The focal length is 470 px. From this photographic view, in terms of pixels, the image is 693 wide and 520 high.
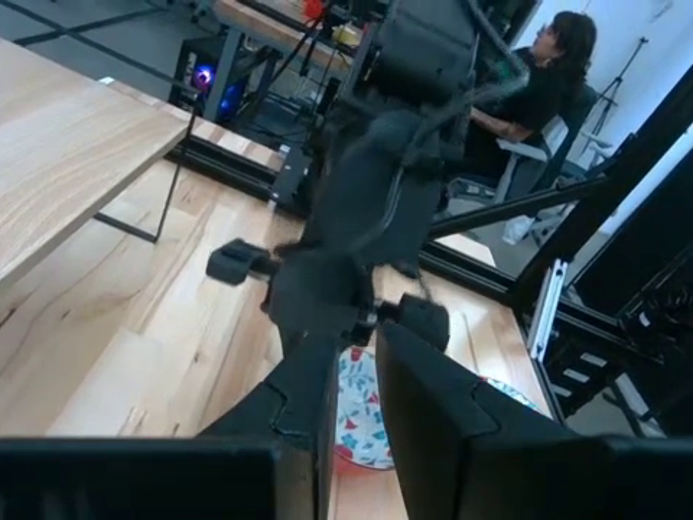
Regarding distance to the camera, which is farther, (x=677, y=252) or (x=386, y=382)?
(x=677, y=252)

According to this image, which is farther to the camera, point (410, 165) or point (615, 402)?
point (615, 402)

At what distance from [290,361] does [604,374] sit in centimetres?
87.1

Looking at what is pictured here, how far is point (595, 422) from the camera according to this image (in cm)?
218.2

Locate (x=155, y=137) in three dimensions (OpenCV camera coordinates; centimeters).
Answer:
(-16.4, -10.4, 39.0)

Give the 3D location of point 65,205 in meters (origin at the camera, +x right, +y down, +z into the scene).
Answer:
(-0.173, -0.033, 0.276)

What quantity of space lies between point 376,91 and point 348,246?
10.9cm

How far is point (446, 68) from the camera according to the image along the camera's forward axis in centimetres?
29.4

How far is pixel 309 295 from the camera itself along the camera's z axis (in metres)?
0.277

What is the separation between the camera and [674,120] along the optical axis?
58.4cm

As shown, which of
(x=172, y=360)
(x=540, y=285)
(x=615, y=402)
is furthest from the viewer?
(x=615, y=402)

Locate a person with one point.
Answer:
(560, 58)

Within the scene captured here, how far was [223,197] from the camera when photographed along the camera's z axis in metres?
0.651

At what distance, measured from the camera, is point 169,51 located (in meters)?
3.481

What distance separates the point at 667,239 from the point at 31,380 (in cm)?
304.6

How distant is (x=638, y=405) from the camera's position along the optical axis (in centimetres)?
237.9

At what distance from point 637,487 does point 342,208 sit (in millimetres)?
211

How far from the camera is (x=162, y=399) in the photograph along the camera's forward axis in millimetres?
368
